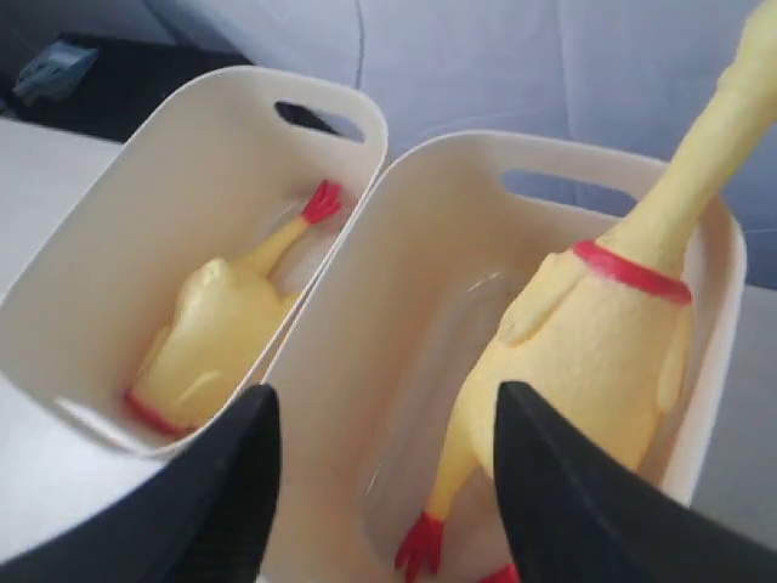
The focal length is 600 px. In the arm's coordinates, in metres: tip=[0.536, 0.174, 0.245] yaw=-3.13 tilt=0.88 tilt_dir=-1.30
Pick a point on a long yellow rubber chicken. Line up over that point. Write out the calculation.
Long yellow rubber chicken: pixel (597, 330)
Going straight down, the gripper lands at: (513, 527)
Error right in the image ≈ 0.054 m
Error up in the image ≈ 0.067 m
Image right, in the arm's axes = (cos(yaw), sin(yaw)) = (cos(-3.13), sin(-3.13)) = (-1.000, -0.012)
Image up, in the arm's axes = (-sin(yaw), cos(yaw)) = (0.012, -1.000)
Move = error right × image right + error up × image up = 0.054 × (-1.000, -0.012) + 0.067 × (0.012, -1.000) = (-0.053, -0.068) m
Target = tip + move = (0.536, 0.174) + (-0.053, -0.068) = (0.483, 0.106) m
Distance to move = √((-0.053)² + (-0.068)²) = 0.086 m
Lined up to begin with (within 0.02 m)? 0.086 ≥ 0.02, so no
